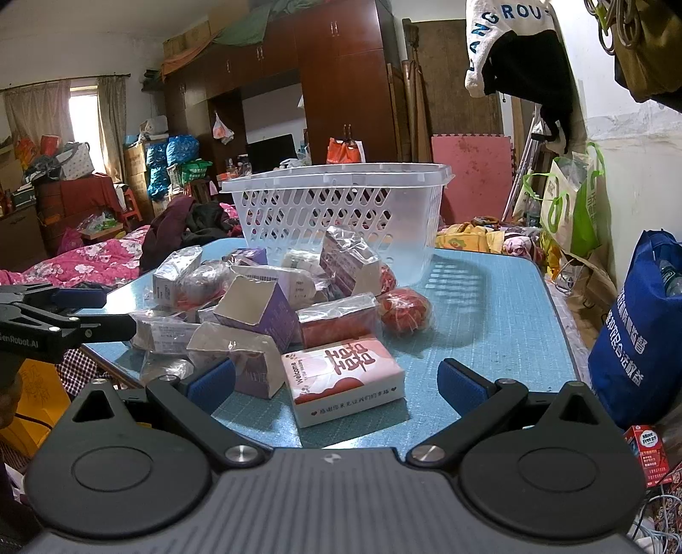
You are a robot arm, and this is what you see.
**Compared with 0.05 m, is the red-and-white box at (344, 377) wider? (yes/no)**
yes

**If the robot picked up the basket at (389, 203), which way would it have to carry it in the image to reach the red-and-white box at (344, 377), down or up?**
down

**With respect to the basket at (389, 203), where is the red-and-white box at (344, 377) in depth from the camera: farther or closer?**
closer

